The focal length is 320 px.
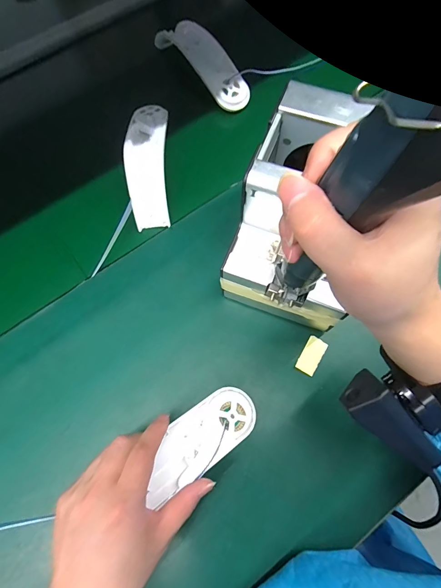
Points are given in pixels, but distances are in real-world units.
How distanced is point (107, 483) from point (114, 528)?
31 mm

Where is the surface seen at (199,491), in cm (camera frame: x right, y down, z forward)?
(-1.8, 16.8, 27.4)

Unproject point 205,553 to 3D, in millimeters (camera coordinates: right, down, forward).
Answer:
(-14, 245, 306)

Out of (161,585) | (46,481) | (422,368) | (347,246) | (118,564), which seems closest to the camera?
(347,246)

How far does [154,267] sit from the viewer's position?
0.406 m

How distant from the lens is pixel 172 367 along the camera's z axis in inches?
14.61

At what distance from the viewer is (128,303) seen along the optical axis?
0.390 meters

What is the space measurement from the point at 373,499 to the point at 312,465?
6.5 cm

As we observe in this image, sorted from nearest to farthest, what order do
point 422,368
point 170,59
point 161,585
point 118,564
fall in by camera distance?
point 422,368
point 118,564
point 161,585
point 170,59

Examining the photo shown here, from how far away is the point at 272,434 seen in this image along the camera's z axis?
1.104 ft

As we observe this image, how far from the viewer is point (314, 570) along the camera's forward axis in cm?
24.8

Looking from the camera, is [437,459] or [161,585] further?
[161,585]

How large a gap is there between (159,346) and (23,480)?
190 millimetres

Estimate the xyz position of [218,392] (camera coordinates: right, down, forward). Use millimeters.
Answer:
(-2, 99, 327)

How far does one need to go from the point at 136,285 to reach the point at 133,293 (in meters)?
0.010

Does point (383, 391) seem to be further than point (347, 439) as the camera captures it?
No

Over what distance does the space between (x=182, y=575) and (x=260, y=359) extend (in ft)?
0.700

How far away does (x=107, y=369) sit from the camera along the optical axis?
0.369 metres

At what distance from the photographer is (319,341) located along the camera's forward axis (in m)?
0.365

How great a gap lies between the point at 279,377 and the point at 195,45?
0.514 m

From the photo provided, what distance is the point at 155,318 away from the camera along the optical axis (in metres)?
0.387

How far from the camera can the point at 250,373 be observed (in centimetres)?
35.8

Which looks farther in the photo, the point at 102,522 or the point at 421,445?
the point at 102,522
